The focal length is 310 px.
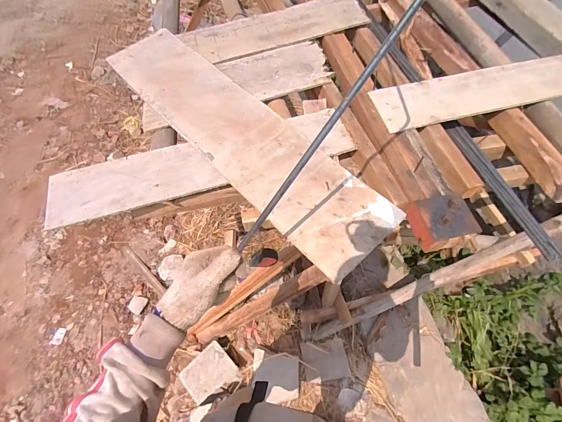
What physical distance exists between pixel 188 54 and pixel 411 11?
78.4 centimetres

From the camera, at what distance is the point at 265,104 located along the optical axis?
2.573 feet

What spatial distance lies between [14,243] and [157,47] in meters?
1.634

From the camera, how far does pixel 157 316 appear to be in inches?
15.72

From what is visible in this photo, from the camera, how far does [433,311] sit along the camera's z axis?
5.884ft

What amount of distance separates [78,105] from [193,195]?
2.307 m

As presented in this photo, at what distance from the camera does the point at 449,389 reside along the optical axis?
4.220ft

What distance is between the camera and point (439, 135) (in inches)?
27.82

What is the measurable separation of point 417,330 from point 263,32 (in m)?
1.371

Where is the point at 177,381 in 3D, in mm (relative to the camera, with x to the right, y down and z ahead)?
(-459, 758, 1357)

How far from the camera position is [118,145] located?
215.4 centimetres

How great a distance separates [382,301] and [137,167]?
115.6 centimetres

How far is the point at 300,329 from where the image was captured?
57.81 inches

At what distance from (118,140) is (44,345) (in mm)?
1341

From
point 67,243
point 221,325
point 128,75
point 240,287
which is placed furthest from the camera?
point 67,243

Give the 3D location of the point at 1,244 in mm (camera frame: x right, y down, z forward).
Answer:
(-1627, 196, 1777)

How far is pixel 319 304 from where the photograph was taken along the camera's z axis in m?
1.531

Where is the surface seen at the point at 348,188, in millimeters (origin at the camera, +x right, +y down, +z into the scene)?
(141, -47, 638)

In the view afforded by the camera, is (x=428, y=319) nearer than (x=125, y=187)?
No

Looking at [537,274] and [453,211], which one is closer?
[453,211]

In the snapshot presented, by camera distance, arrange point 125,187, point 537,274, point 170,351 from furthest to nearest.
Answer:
point 537,274
point 125,187
point 170,351

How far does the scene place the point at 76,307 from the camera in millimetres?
1581

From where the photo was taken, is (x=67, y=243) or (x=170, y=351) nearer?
(x=170, y=351)
